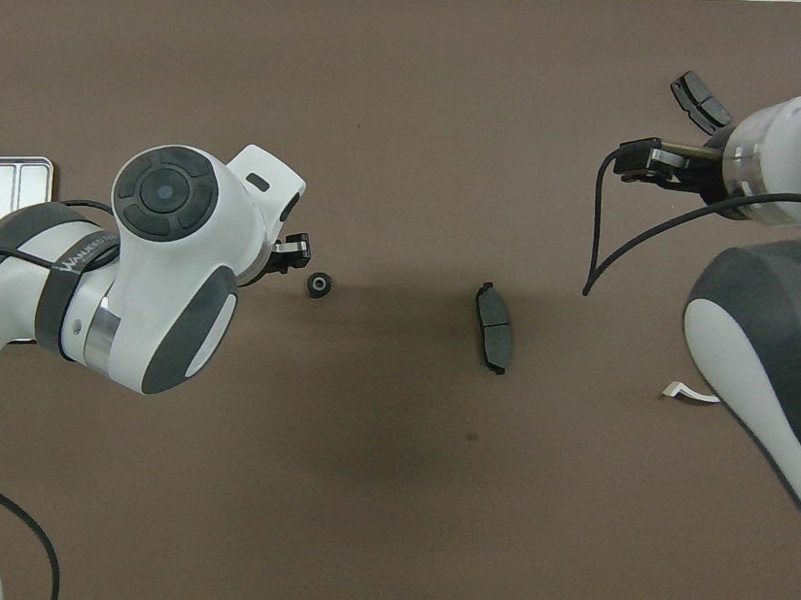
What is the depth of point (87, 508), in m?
0.827
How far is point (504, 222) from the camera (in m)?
0.889
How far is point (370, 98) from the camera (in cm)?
90.8
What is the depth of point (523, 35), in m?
0.925
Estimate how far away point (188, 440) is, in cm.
84.7
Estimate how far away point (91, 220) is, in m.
0.882
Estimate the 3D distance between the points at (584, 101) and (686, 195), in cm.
18.6
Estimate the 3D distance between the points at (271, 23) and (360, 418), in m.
0.550
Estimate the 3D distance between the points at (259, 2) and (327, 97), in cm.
16.8
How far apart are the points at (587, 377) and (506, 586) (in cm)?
27.9
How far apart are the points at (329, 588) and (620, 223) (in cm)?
60.0
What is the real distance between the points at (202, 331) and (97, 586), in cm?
52.9
